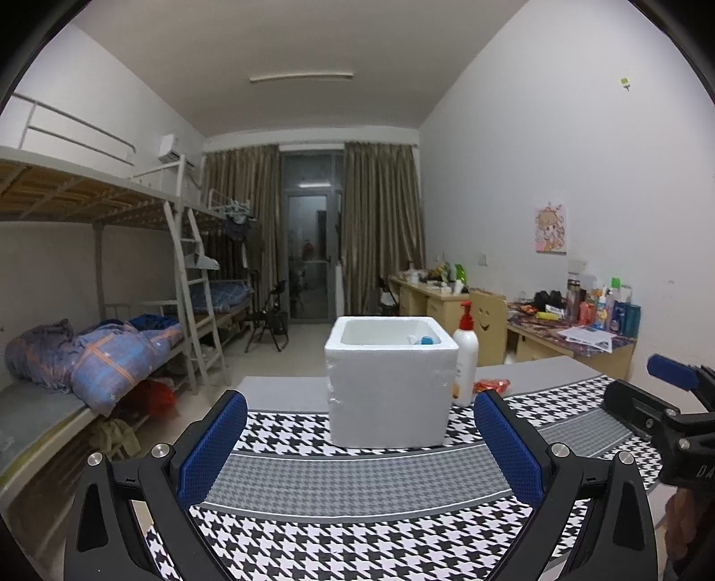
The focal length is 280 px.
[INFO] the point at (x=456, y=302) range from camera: 192 centimetres.
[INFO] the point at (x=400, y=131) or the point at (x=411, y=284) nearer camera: The point at (x=411, y=284).
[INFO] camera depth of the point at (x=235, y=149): 336 centimetres.
